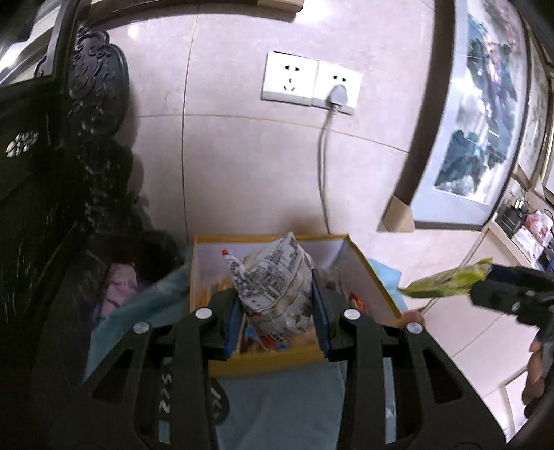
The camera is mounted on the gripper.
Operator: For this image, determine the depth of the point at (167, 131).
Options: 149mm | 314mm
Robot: 314mm
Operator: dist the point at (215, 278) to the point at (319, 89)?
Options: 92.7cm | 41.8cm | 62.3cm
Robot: 41.8cm
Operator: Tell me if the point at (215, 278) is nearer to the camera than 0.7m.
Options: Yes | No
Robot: Yes
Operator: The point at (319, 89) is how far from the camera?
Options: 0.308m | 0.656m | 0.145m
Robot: 0.308m
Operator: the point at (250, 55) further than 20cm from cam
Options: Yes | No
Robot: Yes
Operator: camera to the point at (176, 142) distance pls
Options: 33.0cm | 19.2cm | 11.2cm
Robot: 33.0cm
